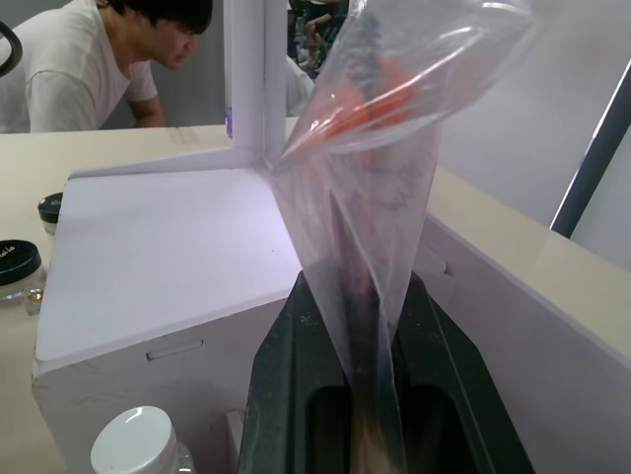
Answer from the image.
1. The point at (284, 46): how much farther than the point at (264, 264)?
~7.1 cm
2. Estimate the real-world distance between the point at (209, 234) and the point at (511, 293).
~14.2 cm
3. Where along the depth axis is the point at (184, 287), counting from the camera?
~15.3 cm
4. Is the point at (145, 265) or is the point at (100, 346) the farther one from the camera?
the point at (145, 265)
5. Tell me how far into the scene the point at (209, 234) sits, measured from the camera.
~19.1 cm
